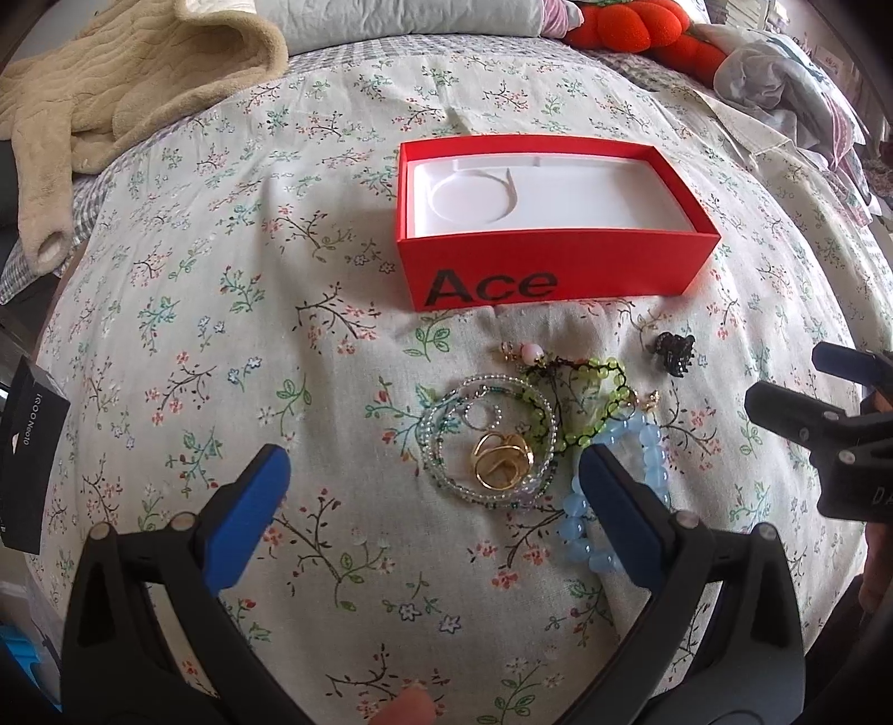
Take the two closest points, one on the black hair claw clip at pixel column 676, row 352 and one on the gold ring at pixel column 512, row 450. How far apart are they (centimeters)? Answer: 9 cm
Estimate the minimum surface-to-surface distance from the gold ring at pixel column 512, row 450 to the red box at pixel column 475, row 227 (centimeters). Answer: 7 cm
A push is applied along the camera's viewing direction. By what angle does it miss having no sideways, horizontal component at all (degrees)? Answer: 25 degrees
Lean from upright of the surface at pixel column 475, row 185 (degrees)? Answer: 82 degrees
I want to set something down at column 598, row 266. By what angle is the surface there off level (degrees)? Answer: 90 degrees
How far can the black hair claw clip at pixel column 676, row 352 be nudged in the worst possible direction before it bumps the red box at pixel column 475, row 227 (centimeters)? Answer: 3 cm
